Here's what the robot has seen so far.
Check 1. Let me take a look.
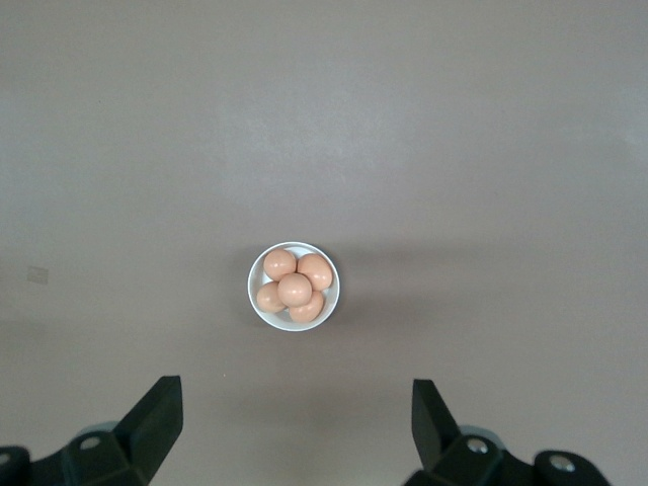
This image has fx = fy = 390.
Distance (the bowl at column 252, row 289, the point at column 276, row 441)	10.0 inches
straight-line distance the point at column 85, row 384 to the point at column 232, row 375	8.7 inches
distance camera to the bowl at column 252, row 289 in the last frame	20.3 inches
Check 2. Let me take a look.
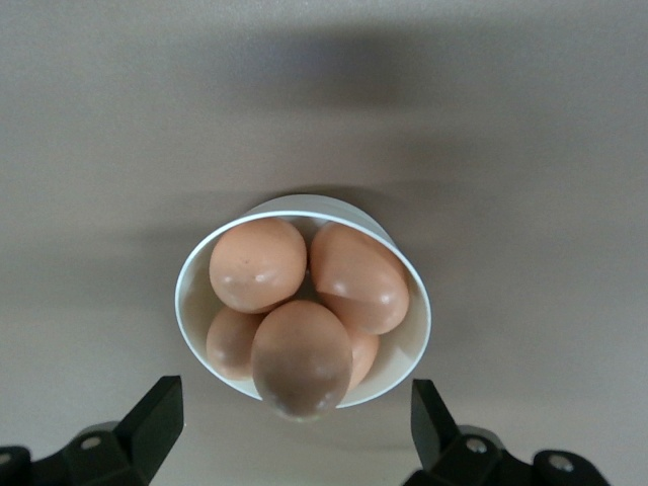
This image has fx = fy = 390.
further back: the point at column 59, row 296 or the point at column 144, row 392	the point at column 144, row 392
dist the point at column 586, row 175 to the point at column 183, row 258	8.4 inches
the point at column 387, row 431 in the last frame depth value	11.5 inches
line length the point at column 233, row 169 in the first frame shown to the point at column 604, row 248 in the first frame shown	20.8 inches
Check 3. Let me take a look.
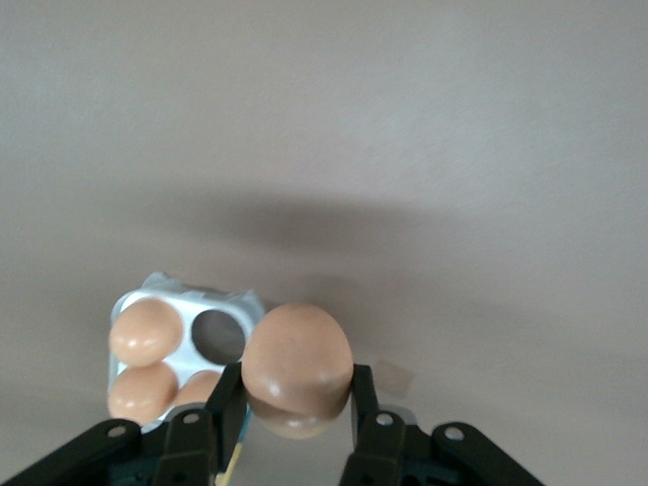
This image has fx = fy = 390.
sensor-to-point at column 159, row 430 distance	4.6 inches
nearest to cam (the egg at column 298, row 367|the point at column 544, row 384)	the egg at column 298, row 367
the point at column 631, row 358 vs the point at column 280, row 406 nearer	the point at column 280, row 406
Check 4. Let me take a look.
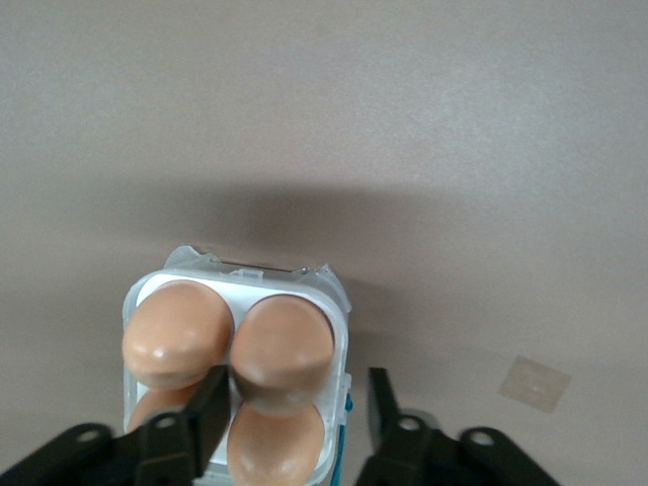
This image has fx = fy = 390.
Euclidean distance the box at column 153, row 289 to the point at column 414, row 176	5.0 inches
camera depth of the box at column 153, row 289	6.5 inches
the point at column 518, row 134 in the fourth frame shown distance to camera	6.9 inches
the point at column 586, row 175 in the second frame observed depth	7.3 inches
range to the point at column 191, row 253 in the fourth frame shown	7.9 inches
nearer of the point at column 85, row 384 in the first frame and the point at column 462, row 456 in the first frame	the point at column 462, row 456 in the first frame
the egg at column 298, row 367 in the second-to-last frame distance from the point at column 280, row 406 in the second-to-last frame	0.6 inches
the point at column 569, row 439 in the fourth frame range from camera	7.9 inches
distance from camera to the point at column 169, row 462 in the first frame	23.5 inches
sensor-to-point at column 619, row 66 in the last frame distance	6.6 inches
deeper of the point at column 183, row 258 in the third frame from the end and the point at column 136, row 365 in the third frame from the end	the point at column 136, row 365 in the third frame from the end
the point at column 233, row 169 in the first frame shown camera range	20.9 inches
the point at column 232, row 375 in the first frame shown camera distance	22.6 inches
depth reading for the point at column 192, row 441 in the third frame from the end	12.4 inches
